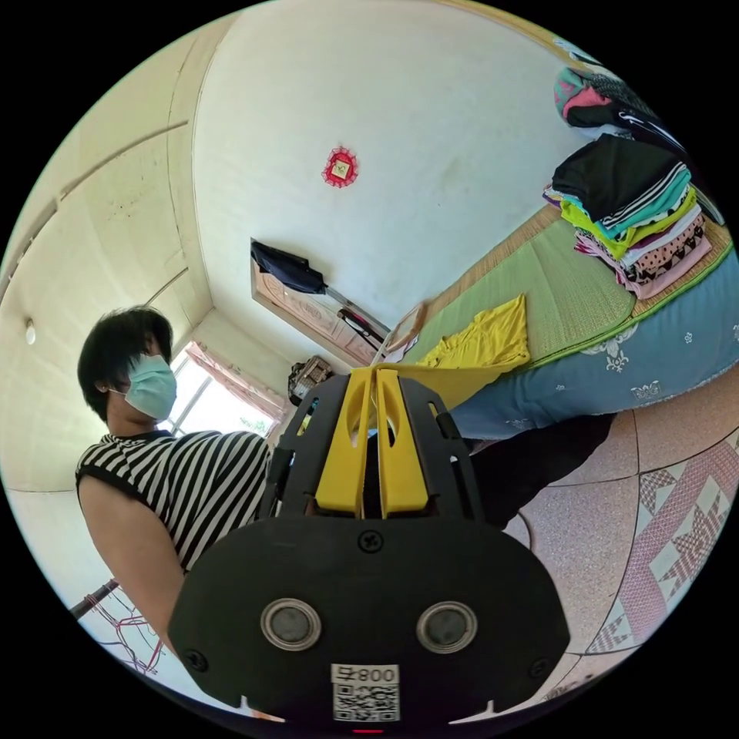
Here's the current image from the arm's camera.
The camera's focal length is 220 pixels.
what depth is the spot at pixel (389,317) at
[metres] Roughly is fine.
Looks like 2.26 metres.
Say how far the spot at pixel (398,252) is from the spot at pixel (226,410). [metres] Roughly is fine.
It comes to 4.17 metres.
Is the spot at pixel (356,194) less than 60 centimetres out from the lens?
No
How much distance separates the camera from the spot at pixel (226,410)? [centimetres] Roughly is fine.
I'd say 374 centimetres.
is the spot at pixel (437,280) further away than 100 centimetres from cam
Yes
